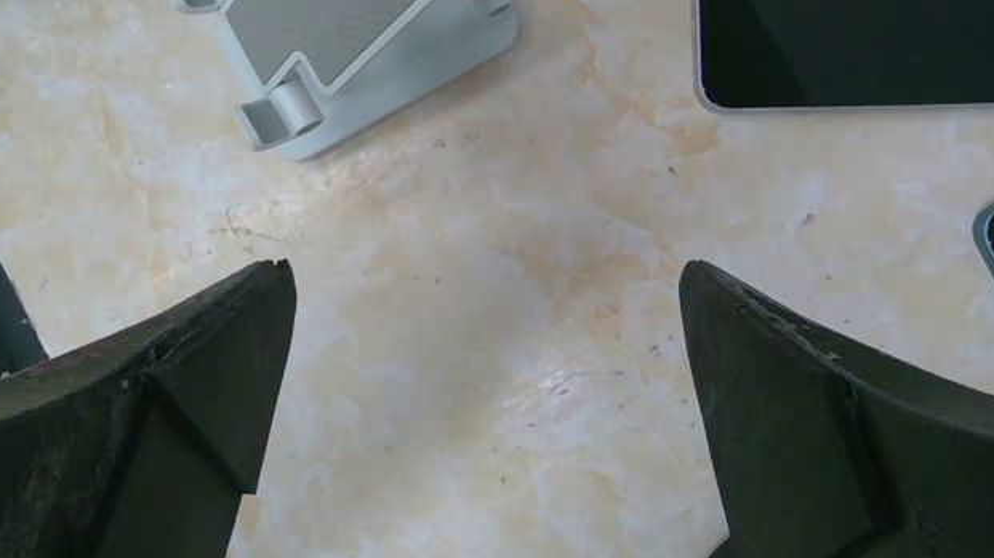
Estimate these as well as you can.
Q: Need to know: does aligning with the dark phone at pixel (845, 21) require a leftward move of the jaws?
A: no
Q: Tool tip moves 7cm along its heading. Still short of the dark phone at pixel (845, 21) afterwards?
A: yes
